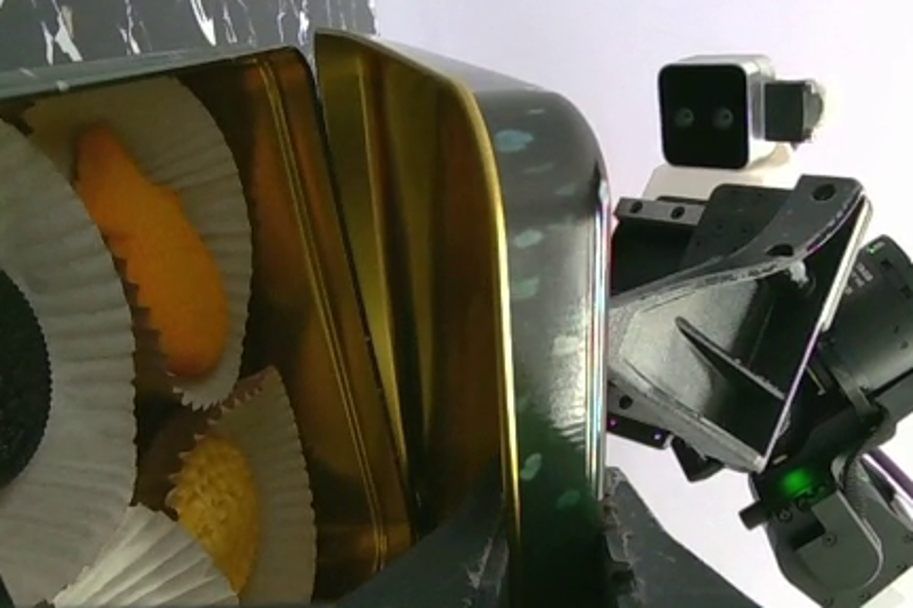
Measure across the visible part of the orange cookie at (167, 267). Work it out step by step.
True span ≈ 6.5 cm
Opposite edges: (96, 127), (217, 364)
Apparent span = √((217 - 96)² + (364 - 127)²) = 266 px
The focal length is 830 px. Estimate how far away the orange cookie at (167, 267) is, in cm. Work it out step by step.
Depth = focal length × true span / apparent span = 830 × 6.5 / 266 = 20.3 cm
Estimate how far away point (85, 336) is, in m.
0.17
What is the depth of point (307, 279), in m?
0.25
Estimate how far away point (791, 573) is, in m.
0.38
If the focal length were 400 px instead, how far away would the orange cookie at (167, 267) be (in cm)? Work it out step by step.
Depth = focal length × true span / apparent span = 400 × 6.5 / 266 = 9.8 cm
